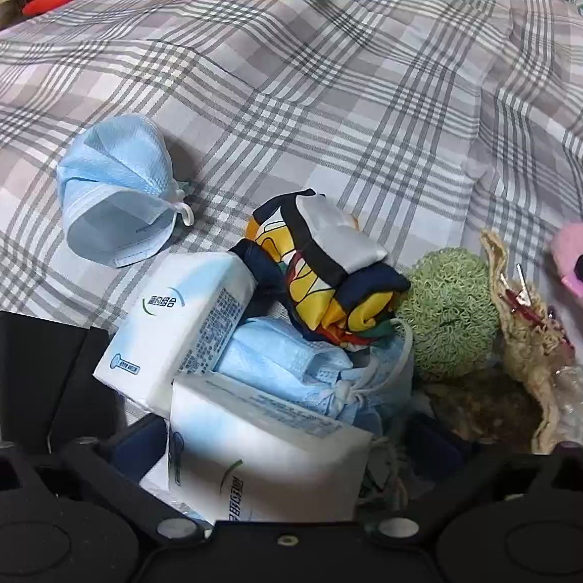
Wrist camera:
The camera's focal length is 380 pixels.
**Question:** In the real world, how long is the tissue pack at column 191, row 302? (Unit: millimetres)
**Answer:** roughly 72 millimetres

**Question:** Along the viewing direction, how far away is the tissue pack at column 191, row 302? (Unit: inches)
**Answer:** roughly 6.0 inches

